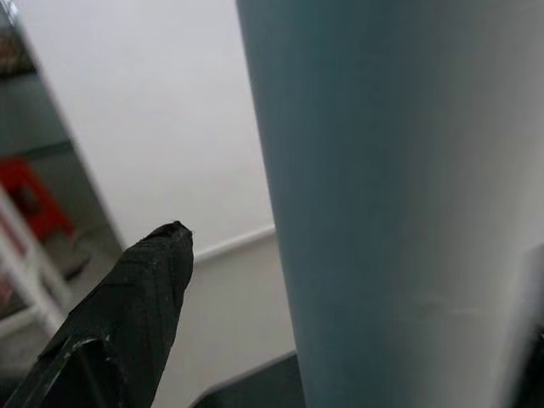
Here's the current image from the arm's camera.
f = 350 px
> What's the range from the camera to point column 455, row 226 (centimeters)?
5 centimeters
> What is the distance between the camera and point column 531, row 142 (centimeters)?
5 centimeters
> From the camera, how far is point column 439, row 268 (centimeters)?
6 centimeters
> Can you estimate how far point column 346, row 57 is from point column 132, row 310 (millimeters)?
60 millimeters
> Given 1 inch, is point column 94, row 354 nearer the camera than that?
No
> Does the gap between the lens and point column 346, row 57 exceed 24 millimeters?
Yes
